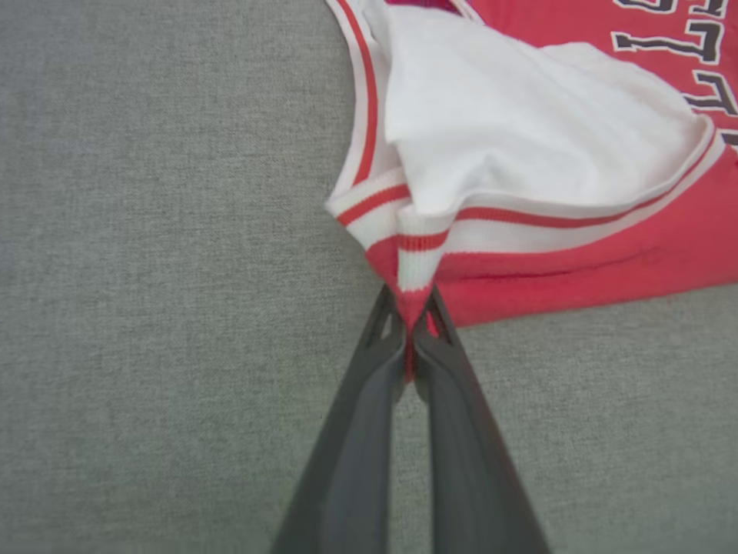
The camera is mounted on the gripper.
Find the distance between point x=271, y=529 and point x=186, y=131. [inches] 5.6 inches
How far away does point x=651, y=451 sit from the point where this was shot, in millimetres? 133 millimetres
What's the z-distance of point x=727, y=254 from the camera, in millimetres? 140 millimetres
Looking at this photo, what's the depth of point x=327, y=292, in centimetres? 13.3 centimetres
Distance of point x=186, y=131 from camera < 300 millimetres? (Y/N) Y
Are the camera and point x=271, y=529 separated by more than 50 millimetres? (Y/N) Y
